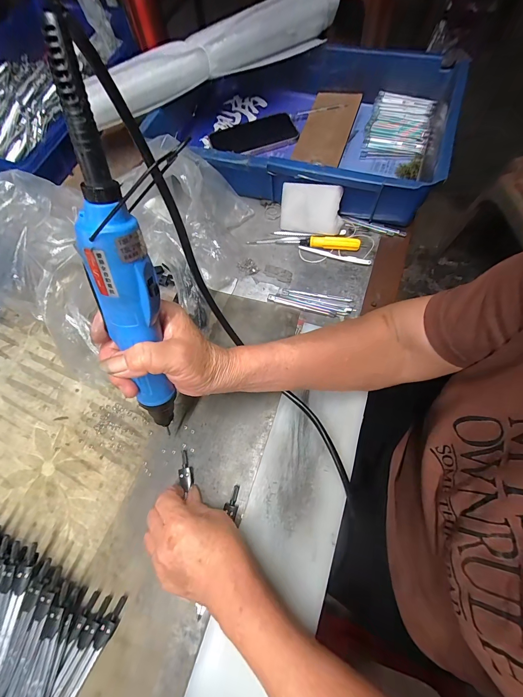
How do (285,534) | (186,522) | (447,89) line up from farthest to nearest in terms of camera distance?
1. (447,89)
2. (285,534)
3. (186,522)

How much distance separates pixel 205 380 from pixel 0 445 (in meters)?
0.301

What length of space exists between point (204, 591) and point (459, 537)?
0.204 meters

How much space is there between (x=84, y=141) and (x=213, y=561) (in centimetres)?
29.4

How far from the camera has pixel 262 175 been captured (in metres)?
0.406

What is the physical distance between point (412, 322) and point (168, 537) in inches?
11.12

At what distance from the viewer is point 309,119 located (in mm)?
489

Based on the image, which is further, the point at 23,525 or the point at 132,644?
the point at 23,525

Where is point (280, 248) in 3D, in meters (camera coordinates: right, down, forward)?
(0.028, -0.146, 0.433)

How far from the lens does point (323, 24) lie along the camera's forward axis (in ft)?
1.445

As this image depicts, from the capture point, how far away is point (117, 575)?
0.981 feet

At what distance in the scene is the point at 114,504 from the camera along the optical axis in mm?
325

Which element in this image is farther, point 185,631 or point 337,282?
point 337,282

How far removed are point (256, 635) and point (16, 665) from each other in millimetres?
224

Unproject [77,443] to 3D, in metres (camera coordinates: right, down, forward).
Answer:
(-0.216, 0.112, 0.350)

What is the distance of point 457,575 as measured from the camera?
22.8cm

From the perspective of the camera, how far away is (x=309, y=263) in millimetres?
419

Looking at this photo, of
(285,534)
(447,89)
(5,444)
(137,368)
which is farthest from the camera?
(447,89)

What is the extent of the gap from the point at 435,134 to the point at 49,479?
0.707m

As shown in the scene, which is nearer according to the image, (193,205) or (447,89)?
(193,205)

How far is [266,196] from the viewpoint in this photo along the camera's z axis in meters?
0.451

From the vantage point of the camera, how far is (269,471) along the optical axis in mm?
316

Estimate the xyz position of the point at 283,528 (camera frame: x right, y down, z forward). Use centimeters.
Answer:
(2.1, 17.8, 29.5)
